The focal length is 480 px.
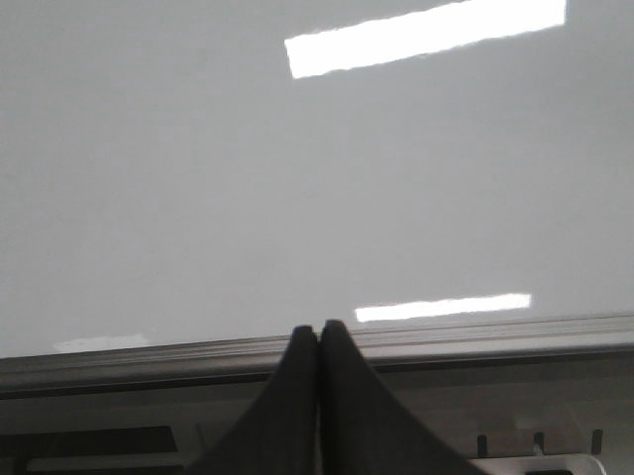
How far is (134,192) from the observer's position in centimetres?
33.5

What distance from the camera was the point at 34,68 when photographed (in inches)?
14.57

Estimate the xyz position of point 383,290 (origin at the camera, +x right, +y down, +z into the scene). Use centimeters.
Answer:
(3.8, 3.9, 29.6)

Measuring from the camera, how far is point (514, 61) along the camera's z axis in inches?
12.14

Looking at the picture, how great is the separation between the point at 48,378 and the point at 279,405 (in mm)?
300

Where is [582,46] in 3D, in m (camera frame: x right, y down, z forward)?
(0.162, -0.112, 0.303)

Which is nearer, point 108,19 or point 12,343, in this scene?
point 12,343

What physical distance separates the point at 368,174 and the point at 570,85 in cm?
13.4

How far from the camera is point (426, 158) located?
1.005 ft

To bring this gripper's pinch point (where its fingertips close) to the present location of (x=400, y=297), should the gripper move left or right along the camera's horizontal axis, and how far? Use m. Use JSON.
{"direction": "right", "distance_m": 0.048}

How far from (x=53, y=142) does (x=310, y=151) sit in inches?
7.47

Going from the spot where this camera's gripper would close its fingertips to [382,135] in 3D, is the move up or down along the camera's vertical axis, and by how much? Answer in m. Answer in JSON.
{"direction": "up", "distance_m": 0.092}

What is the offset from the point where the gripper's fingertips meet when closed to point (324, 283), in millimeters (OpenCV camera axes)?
(1, 3, 185)

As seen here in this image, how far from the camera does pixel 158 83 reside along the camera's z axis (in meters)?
0.349

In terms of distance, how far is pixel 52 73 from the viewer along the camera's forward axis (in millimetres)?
366

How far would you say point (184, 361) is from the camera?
304 mm

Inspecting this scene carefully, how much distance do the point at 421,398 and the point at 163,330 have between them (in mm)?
174

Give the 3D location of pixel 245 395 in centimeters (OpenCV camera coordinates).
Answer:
(-4.9, 10.8, 31.4)

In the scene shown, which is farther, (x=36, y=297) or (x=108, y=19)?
(x=108, y=19)

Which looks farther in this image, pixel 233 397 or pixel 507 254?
pixel 233 397

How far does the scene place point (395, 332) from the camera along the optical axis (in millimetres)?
290

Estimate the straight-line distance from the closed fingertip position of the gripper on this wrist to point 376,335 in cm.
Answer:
18.0

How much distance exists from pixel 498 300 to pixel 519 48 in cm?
15.9

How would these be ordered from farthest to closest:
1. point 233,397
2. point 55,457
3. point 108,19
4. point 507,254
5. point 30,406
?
point 55,457 > point 108,19 > point 30,406 > point 233,397 > point 507,254

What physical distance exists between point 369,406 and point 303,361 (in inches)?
0.74

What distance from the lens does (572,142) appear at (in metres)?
0.293

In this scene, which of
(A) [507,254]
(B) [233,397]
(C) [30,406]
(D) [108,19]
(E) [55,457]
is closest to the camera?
(A) [507,254]
